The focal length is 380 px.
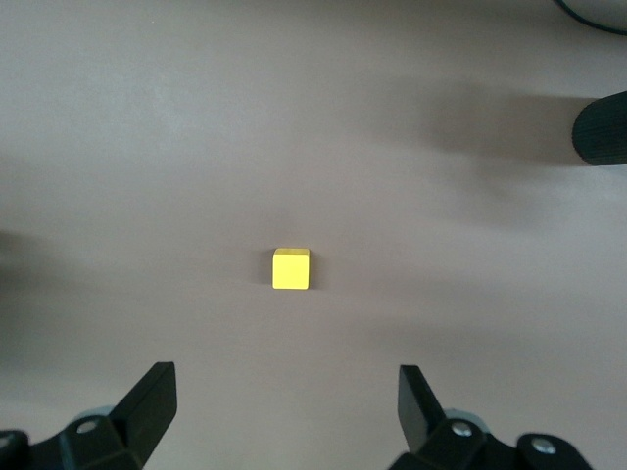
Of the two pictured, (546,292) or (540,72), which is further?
(546,292)

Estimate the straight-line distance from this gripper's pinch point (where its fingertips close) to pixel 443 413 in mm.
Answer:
68

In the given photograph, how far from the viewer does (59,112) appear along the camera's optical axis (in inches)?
21.28

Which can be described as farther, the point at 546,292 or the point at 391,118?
the point at 546,292

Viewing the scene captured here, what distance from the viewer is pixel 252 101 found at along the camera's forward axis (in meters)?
0.54

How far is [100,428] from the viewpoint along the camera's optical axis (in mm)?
108

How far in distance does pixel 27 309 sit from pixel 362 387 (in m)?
0.54

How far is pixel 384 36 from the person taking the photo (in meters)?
0.53

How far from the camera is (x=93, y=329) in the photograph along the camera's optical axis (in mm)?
590

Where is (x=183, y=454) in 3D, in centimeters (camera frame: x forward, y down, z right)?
(62.3, 36.2, -21.9)

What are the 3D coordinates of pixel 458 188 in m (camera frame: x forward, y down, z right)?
(0.556, -0.071, 0.210)

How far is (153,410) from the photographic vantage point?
5.07 inches

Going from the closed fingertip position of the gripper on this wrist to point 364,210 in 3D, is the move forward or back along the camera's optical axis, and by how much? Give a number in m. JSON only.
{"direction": "forward", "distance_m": 0.398}

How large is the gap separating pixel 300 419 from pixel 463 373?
10.74 inches

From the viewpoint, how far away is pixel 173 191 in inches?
21.95

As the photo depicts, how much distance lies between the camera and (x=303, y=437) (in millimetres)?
617

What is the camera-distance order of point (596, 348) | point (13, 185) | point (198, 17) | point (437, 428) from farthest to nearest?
point (596, 348) > point (13, 185) > point (198, 17) > point (437, 428)

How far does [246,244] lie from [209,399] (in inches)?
10.31

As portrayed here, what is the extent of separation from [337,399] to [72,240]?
0.48 m

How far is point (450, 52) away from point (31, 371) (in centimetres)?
80.2

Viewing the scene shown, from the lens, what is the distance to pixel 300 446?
0.62m

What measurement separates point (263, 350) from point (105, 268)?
0.892 ft

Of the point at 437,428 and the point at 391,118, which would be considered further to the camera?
the point at 391,118

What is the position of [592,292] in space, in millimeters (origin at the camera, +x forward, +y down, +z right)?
(580, 86, 427)

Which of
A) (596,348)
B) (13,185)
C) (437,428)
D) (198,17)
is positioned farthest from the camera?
(596,348)

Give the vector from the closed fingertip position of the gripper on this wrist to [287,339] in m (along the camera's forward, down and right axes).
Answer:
(0.428, 0.101, -0.034)

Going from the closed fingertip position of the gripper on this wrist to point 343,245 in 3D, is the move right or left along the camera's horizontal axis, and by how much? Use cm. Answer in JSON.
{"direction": "right", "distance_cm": 5.2}
